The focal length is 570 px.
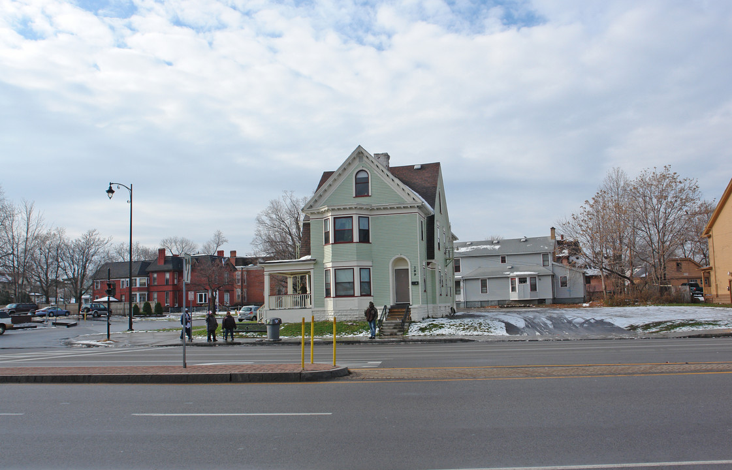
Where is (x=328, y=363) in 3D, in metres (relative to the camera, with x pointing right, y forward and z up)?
(-0.98, 14.73, -3.33)

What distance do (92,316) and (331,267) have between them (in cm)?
4492

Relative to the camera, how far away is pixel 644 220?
50.2 m

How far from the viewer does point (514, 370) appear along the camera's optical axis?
523 inches

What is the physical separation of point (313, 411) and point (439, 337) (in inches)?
825

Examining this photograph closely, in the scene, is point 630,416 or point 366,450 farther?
point 630,416

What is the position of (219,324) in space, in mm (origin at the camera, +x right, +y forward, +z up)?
(-11747, 45812, -7158)

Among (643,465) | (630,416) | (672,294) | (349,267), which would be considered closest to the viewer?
(643,465)

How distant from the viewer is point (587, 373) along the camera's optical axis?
12328 mm

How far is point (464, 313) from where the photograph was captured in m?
45.6

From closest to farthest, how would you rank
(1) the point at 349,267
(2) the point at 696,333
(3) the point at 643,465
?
1. (3) the point at 643,465
2. (2) the point at 696,333
3. (1) the point at 349,267

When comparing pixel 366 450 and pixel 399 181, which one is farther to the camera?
pixel 399 181

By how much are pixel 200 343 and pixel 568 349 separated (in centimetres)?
1858

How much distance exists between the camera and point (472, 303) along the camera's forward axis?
219 ft

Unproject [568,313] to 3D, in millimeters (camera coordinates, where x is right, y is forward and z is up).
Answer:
(13019, 36688, -5019)

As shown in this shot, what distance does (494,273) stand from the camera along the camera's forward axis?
65.4 metres

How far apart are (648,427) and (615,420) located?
47cm

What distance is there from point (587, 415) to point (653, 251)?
4688 centimetres

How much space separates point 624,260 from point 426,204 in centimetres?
2430

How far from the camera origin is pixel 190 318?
1255 inches

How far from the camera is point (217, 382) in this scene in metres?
12.8

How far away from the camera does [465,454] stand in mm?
6348

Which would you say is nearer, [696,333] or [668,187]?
[696,333]
